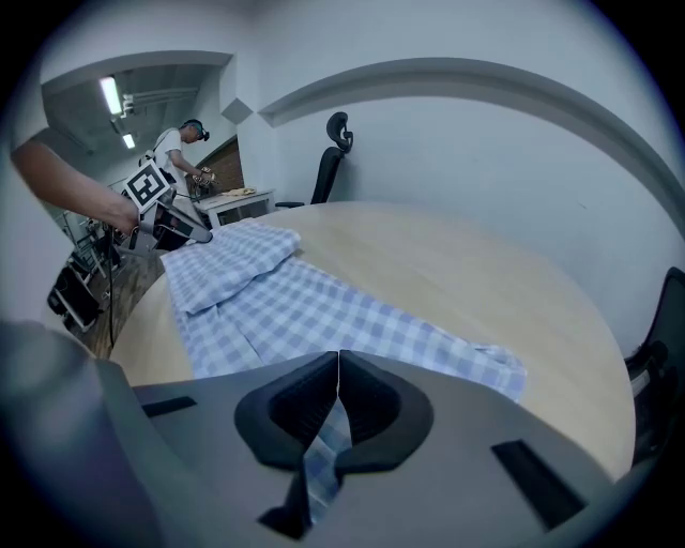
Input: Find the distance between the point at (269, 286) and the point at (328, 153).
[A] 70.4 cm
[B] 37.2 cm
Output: [A]
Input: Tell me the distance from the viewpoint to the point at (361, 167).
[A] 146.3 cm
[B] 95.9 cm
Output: [B]
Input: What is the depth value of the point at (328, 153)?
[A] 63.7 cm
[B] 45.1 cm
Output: [A]
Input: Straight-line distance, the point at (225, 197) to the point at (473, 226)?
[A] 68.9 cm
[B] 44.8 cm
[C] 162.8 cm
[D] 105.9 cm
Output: [C]
